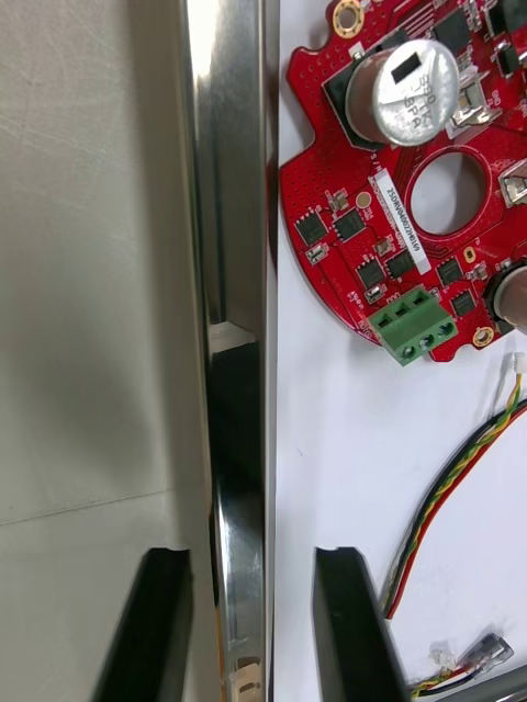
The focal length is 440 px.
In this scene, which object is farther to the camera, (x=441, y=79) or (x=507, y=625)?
(x=507, y=625)

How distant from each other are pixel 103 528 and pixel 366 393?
0.083 meters

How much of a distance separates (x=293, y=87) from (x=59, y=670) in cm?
17.4

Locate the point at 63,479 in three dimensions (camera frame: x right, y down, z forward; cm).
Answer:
(-4.8, 3.3, 10.9)

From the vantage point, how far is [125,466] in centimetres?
11.2

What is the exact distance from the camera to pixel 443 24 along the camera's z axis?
0.293ft

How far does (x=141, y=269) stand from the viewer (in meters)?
0.095

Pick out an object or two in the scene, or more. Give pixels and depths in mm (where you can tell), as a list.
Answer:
- metal tray (236, 221)
- table (88, 275): 92 mm

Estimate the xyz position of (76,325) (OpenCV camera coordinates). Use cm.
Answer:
(-3.9, -0.6, 9.5)

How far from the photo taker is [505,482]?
0.163m

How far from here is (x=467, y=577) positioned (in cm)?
18.1

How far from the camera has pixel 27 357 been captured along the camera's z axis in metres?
0.095

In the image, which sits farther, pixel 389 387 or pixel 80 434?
pixel 389 387

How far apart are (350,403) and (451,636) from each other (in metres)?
0.149

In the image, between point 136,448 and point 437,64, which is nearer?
point 437,64

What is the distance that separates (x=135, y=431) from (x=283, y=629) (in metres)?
0.104

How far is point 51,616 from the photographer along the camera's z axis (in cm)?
12.4

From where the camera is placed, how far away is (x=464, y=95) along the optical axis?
9.7 centimetres
